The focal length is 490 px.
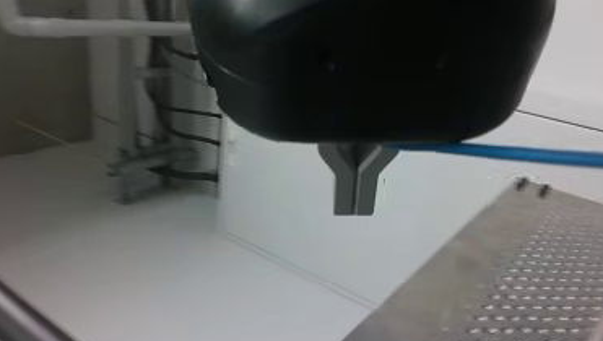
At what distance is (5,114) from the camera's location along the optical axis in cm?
220.9

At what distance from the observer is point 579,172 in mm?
1067

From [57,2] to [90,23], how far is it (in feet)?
2.82

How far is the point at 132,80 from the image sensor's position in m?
1.82

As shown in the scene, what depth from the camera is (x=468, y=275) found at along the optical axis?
1.386 feet

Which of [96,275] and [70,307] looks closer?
[70,307]

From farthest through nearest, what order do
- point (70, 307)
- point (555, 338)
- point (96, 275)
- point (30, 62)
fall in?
point (30, 62), point (96, 275), point (70, 307), point (555, 338)

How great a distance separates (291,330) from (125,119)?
1.03 m

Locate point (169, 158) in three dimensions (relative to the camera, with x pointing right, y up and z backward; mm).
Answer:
(-534, 49, -2028)

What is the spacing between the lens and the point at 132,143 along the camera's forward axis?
191.7 centimetres

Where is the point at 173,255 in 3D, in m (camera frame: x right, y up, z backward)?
(-0.420, -0.280, -1.629)

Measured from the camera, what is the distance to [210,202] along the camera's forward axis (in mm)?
2044

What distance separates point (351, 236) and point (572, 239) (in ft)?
3.15

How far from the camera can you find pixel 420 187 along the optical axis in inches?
51.31

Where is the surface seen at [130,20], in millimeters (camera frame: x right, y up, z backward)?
(-554, 488, -1641)

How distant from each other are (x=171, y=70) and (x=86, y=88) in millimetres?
783

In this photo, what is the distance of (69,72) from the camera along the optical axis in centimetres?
237.3

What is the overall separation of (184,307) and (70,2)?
1581 mm

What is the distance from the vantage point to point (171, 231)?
1.77m

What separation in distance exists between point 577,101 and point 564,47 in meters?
0.14

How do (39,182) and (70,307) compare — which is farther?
(39,182)

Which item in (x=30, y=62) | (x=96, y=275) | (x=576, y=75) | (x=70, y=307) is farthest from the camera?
(x=30, y=62)
